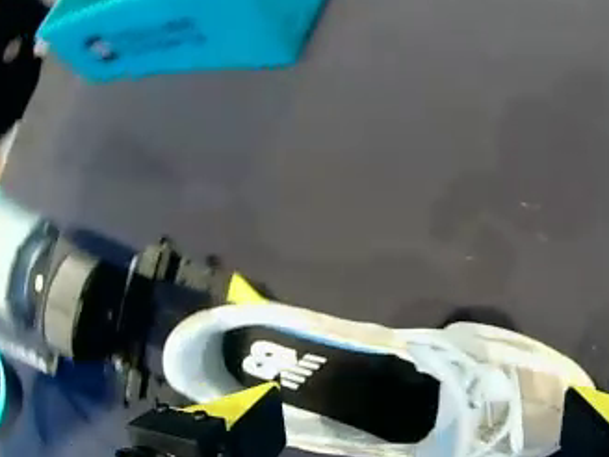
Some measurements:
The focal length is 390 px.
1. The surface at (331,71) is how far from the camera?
About 38 cm from the camera.
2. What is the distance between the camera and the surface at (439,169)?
About 31 cm.
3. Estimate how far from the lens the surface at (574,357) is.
Roughly 24 cm.
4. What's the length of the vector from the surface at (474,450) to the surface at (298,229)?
About 22 cm, straight-line.
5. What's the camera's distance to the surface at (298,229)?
Estimated at 34 cm.
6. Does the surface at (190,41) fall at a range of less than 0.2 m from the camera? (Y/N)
N
